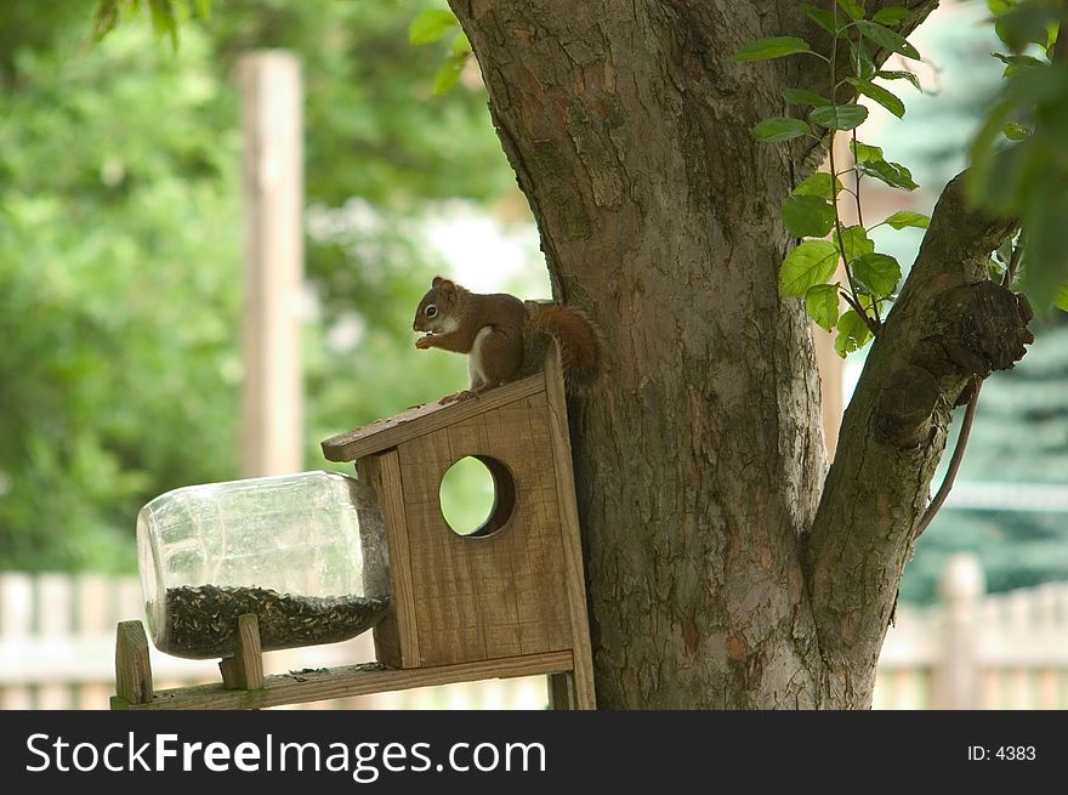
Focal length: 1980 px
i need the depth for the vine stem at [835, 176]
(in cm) Roughly 146.9cm.
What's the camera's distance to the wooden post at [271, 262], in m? Roughly 3.693m.
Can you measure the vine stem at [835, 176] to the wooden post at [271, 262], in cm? Roughly 233.8cm.
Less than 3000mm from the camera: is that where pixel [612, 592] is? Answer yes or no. Yes.
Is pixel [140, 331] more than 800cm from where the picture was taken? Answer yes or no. No.
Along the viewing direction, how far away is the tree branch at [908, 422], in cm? Roughly 146.1cm.
